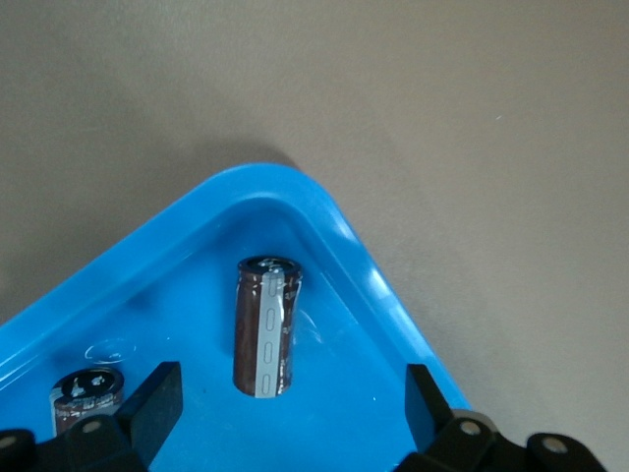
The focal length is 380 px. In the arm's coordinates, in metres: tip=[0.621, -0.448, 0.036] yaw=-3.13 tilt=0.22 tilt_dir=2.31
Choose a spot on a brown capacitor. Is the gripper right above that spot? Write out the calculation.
Brown capacitor: at (266, 324)
Where the gripper would land: (291, 368)
Error right in the image ≈ -0.010 m
Error up in the image ≈ 0.025 m
Image right, in the arm's axes = (cos(yaw), sin(yaw)) = (cos(-3.13), sin(-3.13)) = (-1.000, -0.012)
Image up, in the arm's axes = (-sin(yaw), cos(yaw)) = (0.012, -1.000)
Move = error right × image right + error up × image up = -0.010 × (-1.000, -0.012) + 0.025 × (0.012, -1.000) = (0.010, -0.025) m
Target = tip + move = (0.621, -0.448) + (0.010, -0.025) = (0.631, -0.473) m
Distance to move = √(0.010² + (-0.025)²) = 0.027 m
Lined up (within 0.02 m)? 0.027 ≥ 0.02, so no
